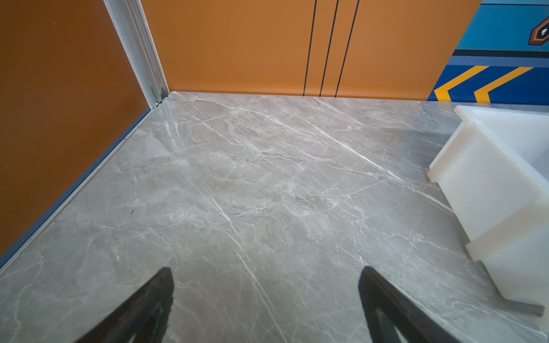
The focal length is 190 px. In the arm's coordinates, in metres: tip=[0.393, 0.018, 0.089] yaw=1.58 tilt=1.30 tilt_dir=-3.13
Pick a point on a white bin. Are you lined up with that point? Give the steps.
White bin: pixel (489, 170)
Where the gripper would land if it went straight down: (266, 320)
Gap right in the picture ≈ 0.194 m
Gap up in the picture ≈ 0.086 m
Picture right, in the arm's axes = (cos(yaw), sin(yaw)) = (cos(1.58), sin(1.58)) = (-0.009, 1.000)
Picture up, in the arm's axes = (-sin(yaw), cos(yaw)) = (-1.000, -0.009)
Move = gap right × picture right + gap up × picture up = 0.194 × (-0.009, 1.000) + 0.086 × (-1.000, -0.009) = (-0.088, 0.193) m
New position = tip + move = (0.393, 0.018) + (-0.088, 0.193) = (0.305, 0.211) m
Distance to move = √((-0.088)² + 0.193²) = 0.212 m
Lined up (within 0.02 m)? 0.212 ≥ 0.02, so no
